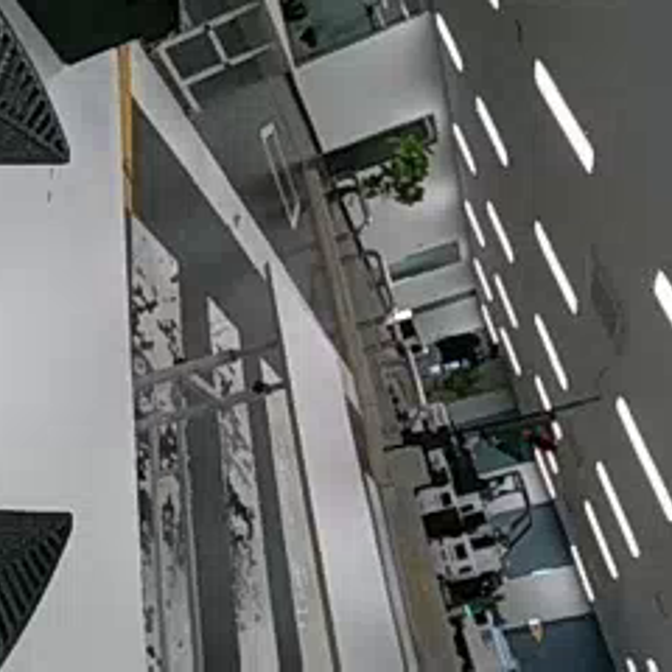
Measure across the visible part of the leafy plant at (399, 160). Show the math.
Physical size ≈ 89.8 cm
Opposite edges: (392, 196), (405, 136)
Size in pixels = sqrt((405 - 392)^2 + (196 - 136)^2) = 61 px
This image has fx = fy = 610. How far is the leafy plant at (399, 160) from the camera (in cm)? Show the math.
Depth = focal length * physical size / size in pixels = 610 * 89.8 / 61 = 898.0 cm
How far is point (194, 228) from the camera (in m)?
3.371
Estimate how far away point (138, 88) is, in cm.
319.9
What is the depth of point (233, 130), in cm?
507.3
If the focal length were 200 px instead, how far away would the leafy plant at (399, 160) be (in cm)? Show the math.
Depth = focal length * physical size / size in pixels = 200 * 89.8 / 61 = 294.4 cm
